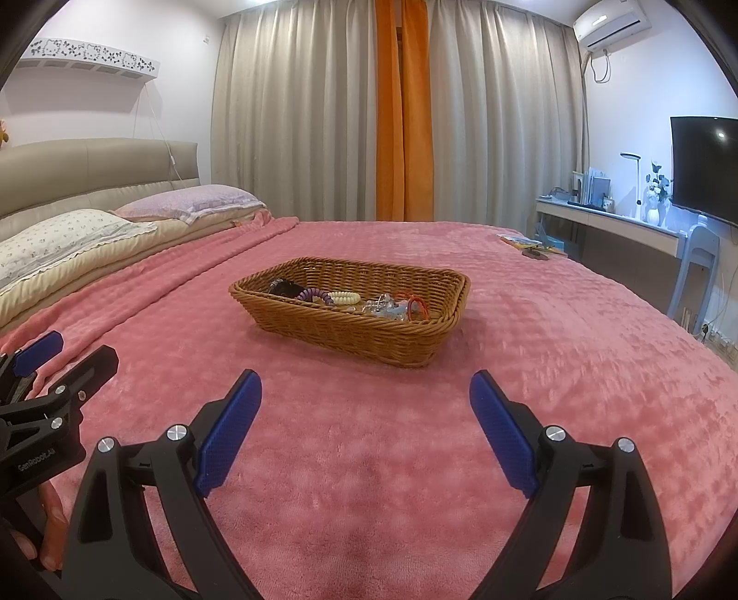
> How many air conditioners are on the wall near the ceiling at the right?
There is one air conditioner.
> From the camera, how far is the brown wicker basket at pixel (428, 335)? In centimeters, please. Number only.
24
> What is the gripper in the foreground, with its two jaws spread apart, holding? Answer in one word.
Nothing
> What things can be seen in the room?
There is a bed with a pink cover and pillows, a wicker basket with small items in it, curtains, an air conditioner, a desk with a lamp, a chair and a screen on the wall.
